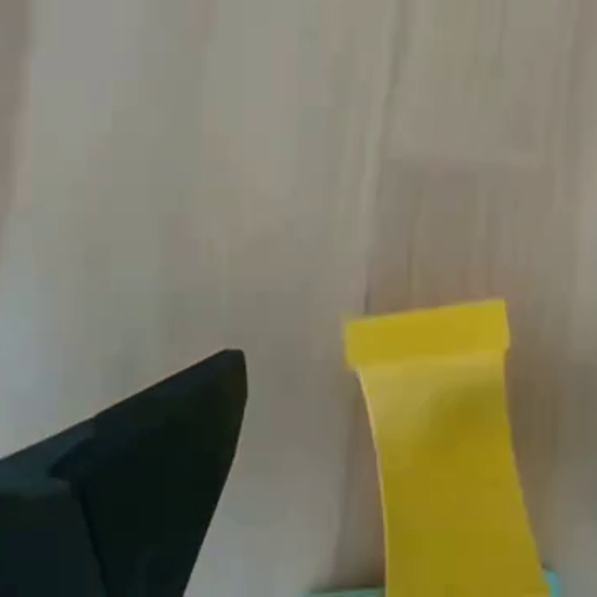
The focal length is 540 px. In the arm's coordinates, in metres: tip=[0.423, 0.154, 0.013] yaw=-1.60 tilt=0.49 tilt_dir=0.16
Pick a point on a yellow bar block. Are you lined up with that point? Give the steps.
Yellow bar block: pixel (445, 440)
Where the gripper would land: (426, 384)
Error right in the image ≈ 0.004 m
Error up in the image ≈ -0.012 m
Image right, in the arm's axes = (cos(yaw), sin(yaw)) = (cos(-1.60), sin(-1.60)) = (-0.029, -1.000)
Image up, in the arm's axes = (-sin(yaw), cos(yaw)) = (1.000, -0.029)
Move = error right × image right + error up × image up = 0.004 × (-0.029, -1.000) + (-0.012) × (1.000, -0.029) = (-0.012, -0.004) m
Goal = tip + move = (0.423, 0.154) + (-0.012, -0.004) = (0.411, 0.150) m
Length of the move = √((-0.012)² + (-0.004)²) = 0.013 m
Lined up (within 0.02 m)? 0.013 < 0.02, so yes
